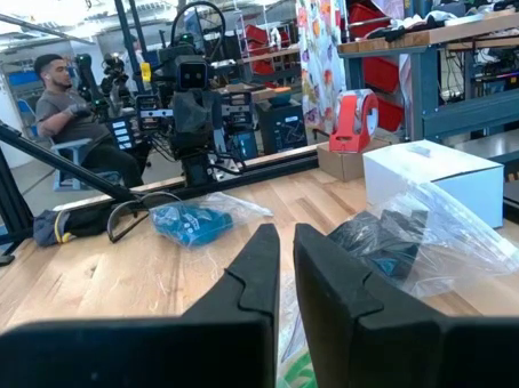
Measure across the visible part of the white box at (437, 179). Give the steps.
Real size ≈ 17.6 cm
Edges: (364, 166), (502, 192)
Size in the image = √((502 - 364)² + (192 - 166)²) = 140 px
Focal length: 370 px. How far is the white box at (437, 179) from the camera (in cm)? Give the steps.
Distance from the camera = focal length × real size / size in the image = 370 × 17.6 / 140 = 46.5 cm
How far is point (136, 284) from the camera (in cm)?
48.0
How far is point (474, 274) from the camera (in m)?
0.33
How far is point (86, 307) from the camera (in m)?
0.45
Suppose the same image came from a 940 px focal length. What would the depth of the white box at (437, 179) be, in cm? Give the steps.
Distance from the camera = focal length × real size / size in the image = 940 × 17.6 / 140 = 118.2 cm
